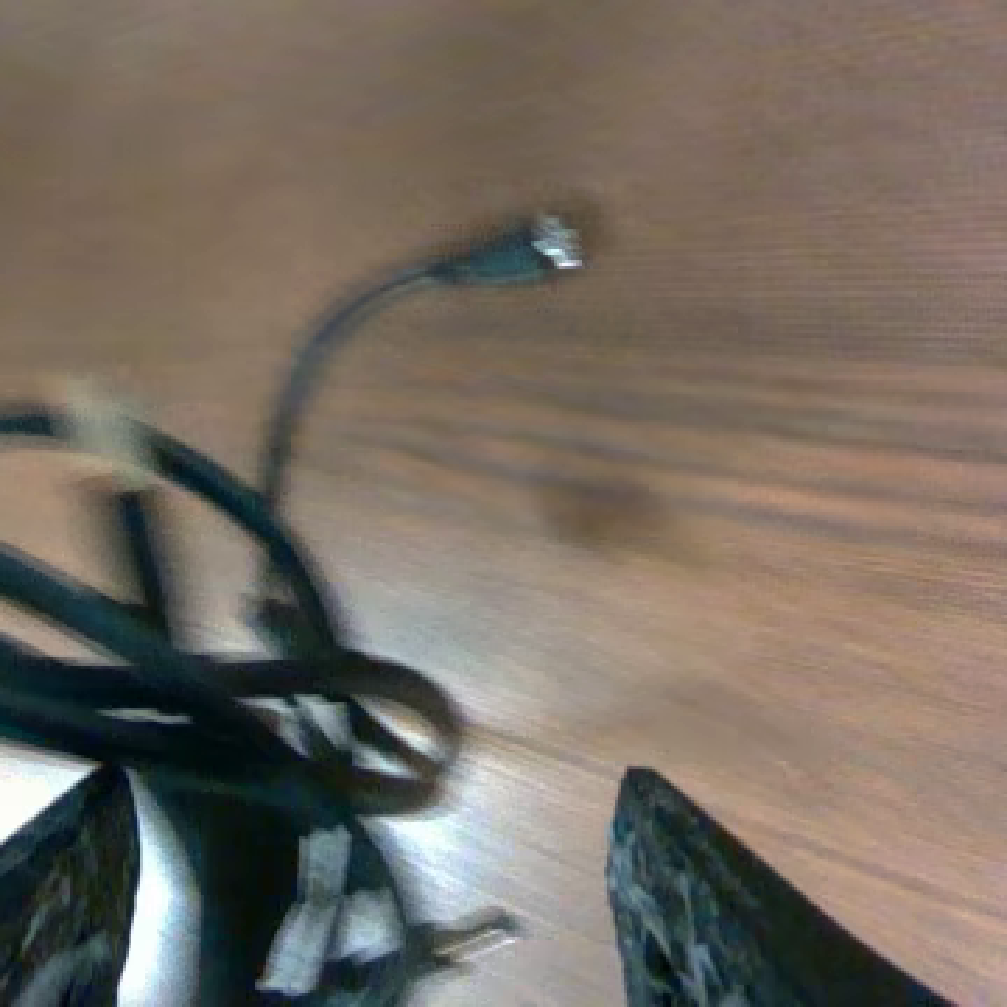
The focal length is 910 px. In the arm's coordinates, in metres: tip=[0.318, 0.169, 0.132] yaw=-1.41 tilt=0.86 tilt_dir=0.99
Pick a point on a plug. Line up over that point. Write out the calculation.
Plug: at (532, 253)
Going straight down, the gripper lands at: (786, 711)
Gap right in the picture ≈ -0.062 m
Gap up in the picture ≈ 0.119 m
Picture right, in the arm's axes = (cos(yaw), sin(yaw)) = (cos(-1.41), sin(-1.41)) = (0.160, -0.987)
Picture up, in the arm's axes = (-sin(yaw), cos(yaw)) = (0.987, 0.160)
Move = gap right × picture right + gap up × picture up = -0.062 × (0.160, -0.987) + 0.119 × (0.987, 0.160) = (0.108, 0.080) m
Target = tip + move = (0.318, 0.169) + (0.108, 0.080) = (0.426, 0.249) m
Distance to move = √(0.108² + 0.080²) = 0.134 m
Already lined up (within 0.02 m)? 0.134 ≥ 0.02, so no
